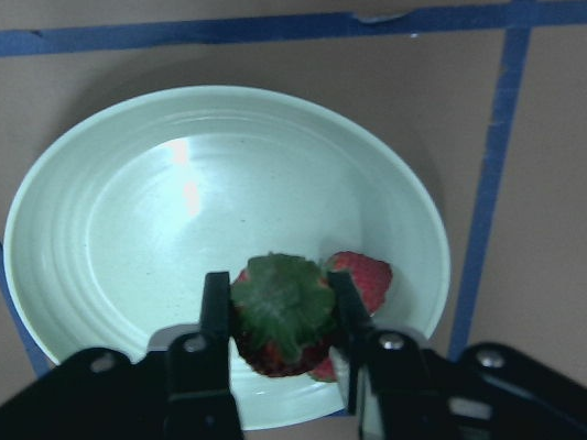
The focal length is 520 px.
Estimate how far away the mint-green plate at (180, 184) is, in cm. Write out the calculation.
Actual size ≈ 17.7 cm
Opposite edges: (6, 237), (431, 200)
Apparent size = √((431 - 6)² + (237 - 200)²) = 427 px
Depth = focal length × actual size / apparent size = 520 × 17.7 / 427 = 21.6 cm
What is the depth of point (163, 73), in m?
0.207
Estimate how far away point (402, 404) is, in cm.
8.3
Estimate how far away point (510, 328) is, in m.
0.277
